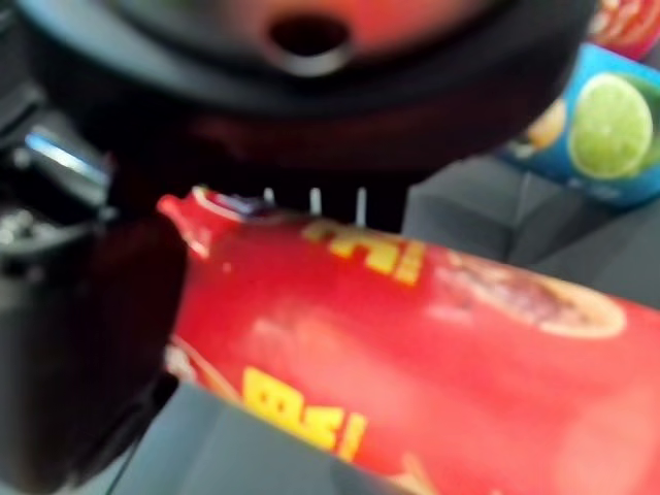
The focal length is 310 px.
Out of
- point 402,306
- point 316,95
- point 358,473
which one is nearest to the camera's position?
point 316,95

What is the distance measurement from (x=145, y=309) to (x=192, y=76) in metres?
0.05

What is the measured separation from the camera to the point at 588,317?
69 mm

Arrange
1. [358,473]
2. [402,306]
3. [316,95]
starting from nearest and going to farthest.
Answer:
[316,95] < [402,306] < [358,473]

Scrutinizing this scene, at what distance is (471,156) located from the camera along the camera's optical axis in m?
0.06

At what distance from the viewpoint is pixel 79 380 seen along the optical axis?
0.206 ft

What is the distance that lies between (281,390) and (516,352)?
58 mm

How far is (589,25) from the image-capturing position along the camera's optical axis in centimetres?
5.0

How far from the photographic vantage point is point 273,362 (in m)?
0.08

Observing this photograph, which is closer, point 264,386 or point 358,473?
point 264,386

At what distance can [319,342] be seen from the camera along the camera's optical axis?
0.07m

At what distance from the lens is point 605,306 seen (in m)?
0.07

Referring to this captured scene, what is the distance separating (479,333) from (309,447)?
171 mm

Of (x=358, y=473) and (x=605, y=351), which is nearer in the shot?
(x=605, y=351)

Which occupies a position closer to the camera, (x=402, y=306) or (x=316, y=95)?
(x=316, y=95)

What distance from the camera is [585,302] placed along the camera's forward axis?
0.07 meters

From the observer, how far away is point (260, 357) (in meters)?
0.08

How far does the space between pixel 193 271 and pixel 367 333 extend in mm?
46

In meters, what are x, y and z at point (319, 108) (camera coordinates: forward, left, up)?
(0.054, 0.002, 0.026)

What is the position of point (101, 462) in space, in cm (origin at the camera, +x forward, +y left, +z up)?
(7.5, 5.5, -4.9)

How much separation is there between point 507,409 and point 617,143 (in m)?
0.16

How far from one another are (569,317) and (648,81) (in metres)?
0.15

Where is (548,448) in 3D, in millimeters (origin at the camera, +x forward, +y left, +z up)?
(62, -44, -38)
